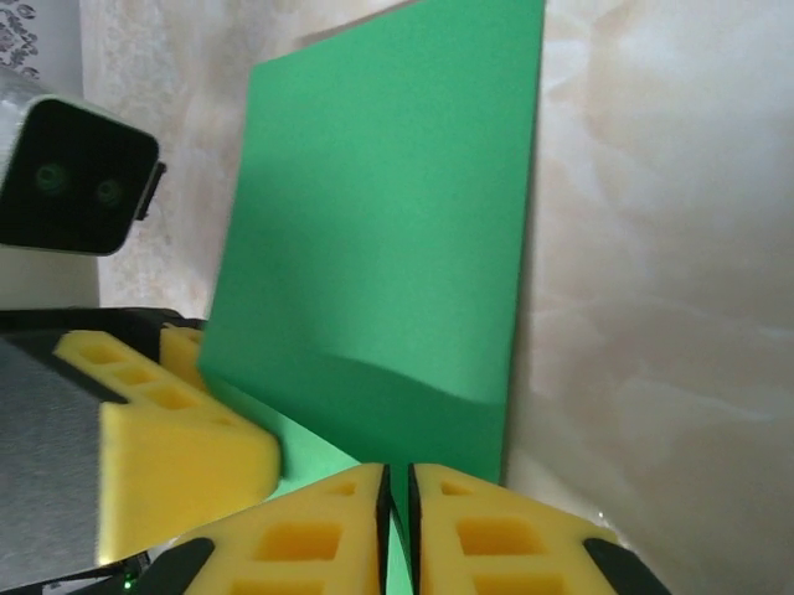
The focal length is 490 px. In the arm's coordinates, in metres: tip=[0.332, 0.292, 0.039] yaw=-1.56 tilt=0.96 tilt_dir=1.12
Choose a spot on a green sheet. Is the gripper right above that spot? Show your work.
Green sheet: pixel (362, 321)
Going straight down, the gripper lands at: (469, 462)
Offset right in the picture ≈ -0.029 m
Offset up in the picture ≈ 0.028 m
Picture right, in the arm's axes = (cos(yaw), sin(yaw)) = (cos(-1.56), sin(-1.56)) = (0.011, -1.000)
Picture up, in the arm's axes = (-sin(yaw), cos(yaw)) = (1.000, 0.011)
Move = offset right * picture right + offset up * picture up = -0.029 * (0.011, -1.000) + 0.028 * (1.000, 0.011) = (0.028, 0.029) m
Goal = tip + move = (0.332, 0.292) + (0.028, 0.029) = (0.360, 0.321) m
Distance to move = sqrt(0.028^2 + 0.029^2) = 0.040 m
Lined up (within 0.02 m)? 0.040 >= 0.02, so no
